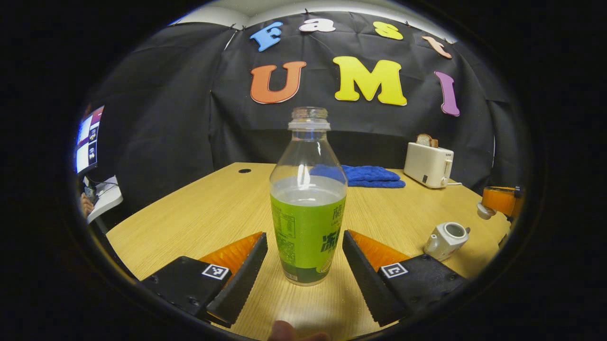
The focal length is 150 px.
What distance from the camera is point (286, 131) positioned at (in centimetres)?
60.7

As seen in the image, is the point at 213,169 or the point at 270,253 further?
the point at 213,169

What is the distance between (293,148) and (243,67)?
833mm

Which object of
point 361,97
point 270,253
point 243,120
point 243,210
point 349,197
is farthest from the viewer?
point 243,120

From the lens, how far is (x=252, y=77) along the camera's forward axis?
574 mm

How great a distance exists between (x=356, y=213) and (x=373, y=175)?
0.206 metres

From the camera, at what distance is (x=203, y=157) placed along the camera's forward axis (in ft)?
2.147

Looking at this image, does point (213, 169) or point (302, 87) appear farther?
point (213, 169)

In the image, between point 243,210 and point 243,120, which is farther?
point 243,120

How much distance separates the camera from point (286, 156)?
0.103 meters

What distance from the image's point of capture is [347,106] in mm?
533

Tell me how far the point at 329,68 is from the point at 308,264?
2.405ft

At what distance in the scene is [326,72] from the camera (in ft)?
1.678

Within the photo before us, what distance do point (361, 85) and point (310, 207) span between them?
639mm

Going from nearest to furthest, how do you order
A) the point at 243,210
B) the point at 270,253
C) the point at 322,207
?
1. the point at 322,207
2. the point at 270,253
3. the point at 243,210

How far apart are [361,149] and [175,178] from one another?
2.820ft

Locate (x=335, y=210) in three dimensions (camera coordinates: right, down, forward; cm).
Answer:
(2.2, 2.9, 9.8)

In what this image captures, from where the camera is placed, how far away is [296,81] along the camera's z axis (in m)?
0.548

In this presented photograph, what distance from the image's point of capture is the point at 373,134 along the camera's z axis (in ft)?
1.787

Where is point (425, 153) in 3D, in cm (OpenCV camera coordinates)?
(40.4, -7.4, 37.9)

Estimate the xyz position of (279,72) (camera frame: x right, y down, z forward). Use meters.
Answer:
(-0.111, -0.531, 0.551)

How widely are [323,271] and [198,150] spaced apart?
2.568ft

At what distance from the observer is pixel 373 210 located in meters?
0.281
